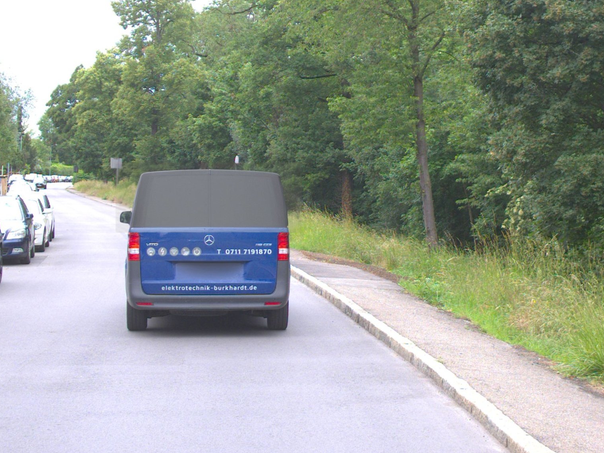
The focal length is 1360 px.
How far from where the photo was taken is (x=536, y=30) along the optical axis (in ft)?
68.4

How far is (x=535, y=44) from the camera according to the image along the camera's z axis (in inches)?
828

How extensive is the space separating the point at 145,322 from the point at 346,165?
52044 millimetres

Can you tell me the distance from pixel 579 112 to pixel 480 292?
3.15 m

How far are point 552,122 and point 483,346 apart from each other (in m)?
8.68

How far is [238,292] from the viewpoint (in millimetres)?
14449

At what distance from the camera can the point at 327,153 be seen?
67.1 metres

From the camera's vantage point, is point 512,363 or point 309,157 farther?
point 309,157

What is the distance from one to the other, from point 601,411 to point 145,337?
5612mm

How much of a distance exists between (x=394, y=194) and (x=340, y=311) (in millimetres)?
37707

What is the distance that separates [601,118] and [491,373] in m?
11.1

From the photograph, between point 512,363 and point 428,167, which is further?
point 428,167

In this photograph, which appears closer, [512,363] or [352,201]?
[512,363]

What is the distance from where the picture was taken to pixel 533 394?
975 cm

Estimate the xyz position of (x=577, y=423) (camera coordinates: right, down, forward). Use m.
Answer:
(1.71, 1.21, 8.44)

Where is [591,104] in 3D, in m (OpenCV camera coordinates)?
(5.13, -2.15, 24.05)

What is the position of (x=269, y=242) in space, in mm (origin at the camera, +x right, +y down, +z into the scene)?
(-350, 171, 14520)

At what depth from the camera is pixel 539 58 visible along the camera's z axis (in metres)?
20.8

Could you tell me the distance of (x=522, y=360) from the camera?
480 inches

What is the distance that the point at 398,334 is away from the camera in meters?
13.7

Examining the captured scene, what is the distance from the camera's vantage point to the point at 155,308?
15481mm

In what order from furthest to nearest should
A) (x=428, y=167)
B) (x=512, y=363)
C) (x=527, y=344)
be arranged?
(x=428, y=167) → (x=527, y=344) → (x=512, y=363)

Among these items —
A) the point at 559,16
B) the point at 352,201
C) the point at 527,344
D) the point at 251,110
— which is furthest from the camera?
the point at 251,110
